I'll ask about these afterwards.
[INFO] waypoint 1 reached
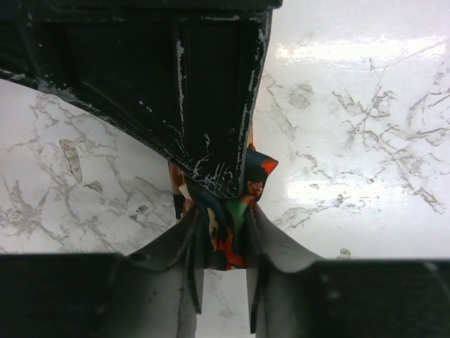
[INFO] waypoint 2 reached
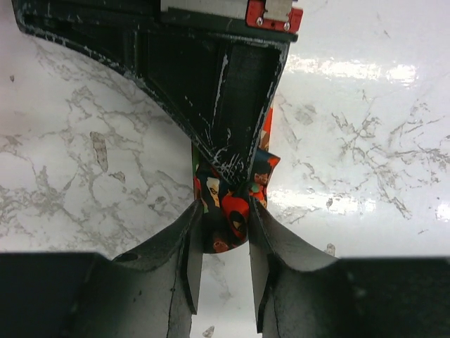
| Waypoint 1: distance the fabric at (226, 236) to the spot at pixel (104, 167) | 9 cm |
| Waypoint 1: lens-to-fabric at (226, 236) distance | 13 cm |
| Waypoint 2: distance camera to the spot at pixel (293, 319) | 6 cm |
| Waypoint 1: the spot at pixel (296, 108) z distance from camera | 15 cm |
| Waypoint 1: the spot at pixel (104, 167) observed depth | 16 cm |
